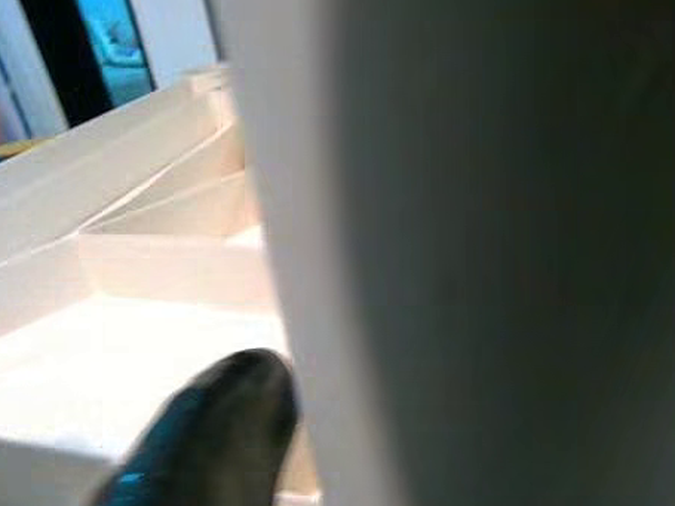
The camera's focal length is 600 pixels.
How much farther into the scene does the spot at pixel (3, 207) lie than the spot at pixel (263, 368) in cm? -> ~24.8 centimeters
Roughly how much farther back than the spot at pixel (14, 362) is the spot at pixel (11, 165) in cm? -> ~12.8 centimeters
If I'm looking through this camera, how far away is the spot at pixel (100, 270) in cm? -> ~28.8 centimeters
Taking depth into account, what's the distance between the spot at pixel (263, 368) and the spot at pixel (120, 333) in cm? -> ~19.5 centimeters
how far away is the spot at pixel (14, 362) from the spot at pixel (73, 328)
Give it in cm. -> ~2.7 centimeters
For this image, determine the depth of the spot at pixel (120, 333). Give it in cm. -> ~26.6 centimeters
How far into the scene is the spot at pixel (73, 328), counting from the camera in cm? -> ~27.2 centimeters
